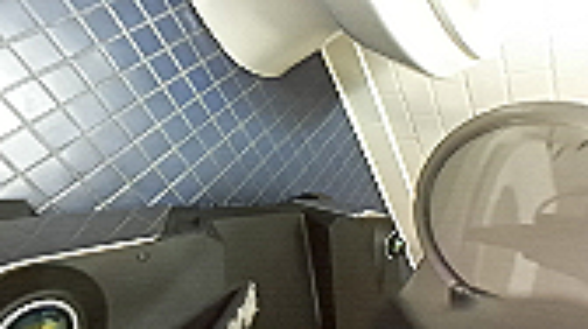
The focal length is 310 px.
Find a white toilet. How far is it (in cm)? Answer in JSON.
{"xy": [428, 33], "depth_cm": 40.0}
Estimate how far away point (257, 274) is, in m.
0.437
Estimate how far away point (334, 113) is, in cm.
89.7
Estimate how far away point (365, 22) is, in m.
0.412
